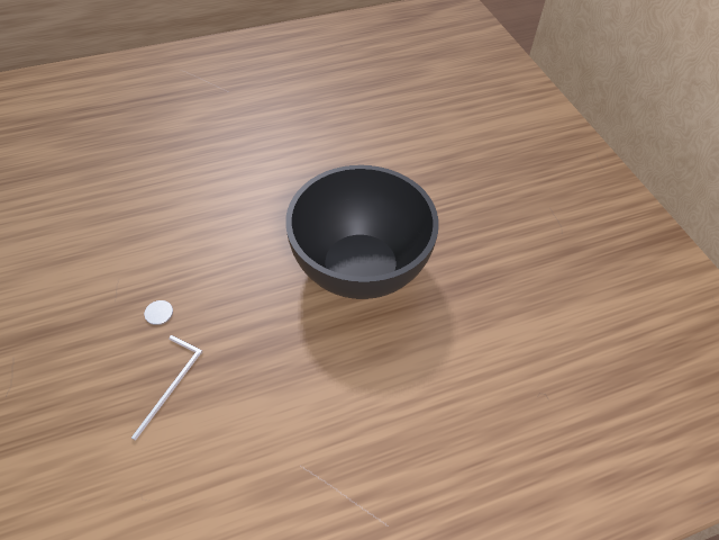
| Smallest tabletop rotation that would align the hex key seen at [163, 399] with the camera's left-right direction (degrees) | 63 |
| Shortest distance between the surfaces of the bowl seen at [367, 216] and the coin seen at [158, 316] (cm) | 9.2 |
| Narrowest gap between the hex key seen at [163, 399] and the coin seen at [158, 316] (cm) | 1.2 |
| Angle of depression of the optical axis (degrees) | 54 |
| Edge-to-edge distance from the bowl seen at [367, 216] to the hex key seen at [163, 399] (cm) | 8.3 |
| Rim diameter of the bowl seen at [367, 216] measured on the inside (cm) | 9.3 |
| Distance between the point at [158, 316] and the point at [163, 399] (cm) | 6.2 |
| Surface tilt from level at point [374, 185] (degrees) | 80 |
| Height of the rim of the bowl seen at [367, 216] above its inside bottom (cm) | 4.7 |
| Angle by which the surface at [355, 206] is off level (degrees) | 60 |
